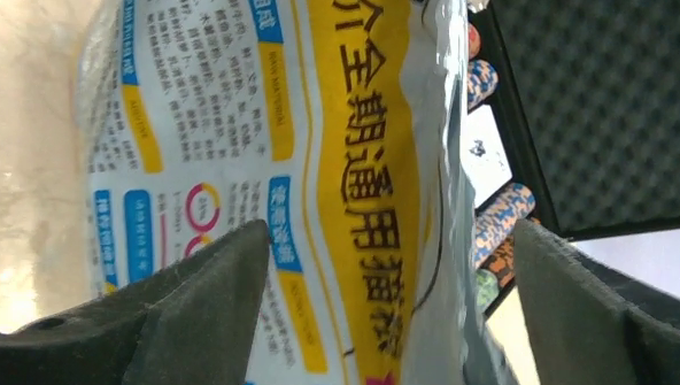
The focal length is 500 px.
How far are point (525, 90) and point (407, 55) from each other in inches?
16.93

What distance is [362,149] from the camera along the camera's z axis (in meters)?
0.147

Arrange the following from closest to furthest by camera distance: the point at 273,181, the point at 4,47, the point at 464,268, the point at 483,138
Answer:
the point at 464,268 → the point at 273,181 → the point at 4,47 → the point at 483,138

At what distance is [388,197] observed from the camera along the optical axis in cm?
14.5

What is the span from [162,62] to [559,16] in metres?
0.420

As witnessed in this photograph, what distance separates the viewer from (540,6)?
468mm

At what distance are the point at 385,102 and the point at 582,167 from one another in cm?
46.3

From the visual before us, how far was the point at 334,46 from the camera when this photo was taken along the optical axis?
0.481ft

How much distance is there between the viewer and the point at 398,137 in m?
0.140

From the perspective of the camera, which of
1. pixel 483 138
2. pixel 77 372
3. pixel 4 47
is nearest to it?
pixel 77 372

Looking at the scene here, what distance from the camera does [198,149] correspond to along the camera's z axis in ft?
0.603

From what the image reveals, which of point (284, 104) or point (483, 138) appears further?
point (483, 138)

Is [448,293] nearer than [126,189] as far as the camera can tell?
Yes

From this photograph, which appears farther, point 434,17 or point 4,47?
point 4,47

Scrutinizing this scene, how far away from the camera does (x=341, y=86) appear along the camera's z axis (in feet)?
0.486

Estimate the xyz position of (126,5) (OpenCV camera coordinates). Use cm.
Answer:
(-7.6, -6.7, 18.4)

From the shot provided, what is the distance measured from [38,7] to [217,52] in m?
0.201

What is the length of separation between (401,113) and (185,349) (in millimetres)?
80

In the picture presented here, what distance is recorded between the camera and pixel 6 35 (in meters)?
0.296

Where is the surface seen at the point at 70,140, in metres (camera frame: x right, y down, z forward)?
(-0.161, -0.032, 0.317)

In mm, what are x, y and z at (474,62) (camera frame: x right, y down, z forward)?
(135, -130, 483)

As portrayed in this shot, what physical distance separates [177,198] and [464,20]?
127 mm

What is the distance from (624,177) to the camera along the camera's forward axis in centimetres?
50.9
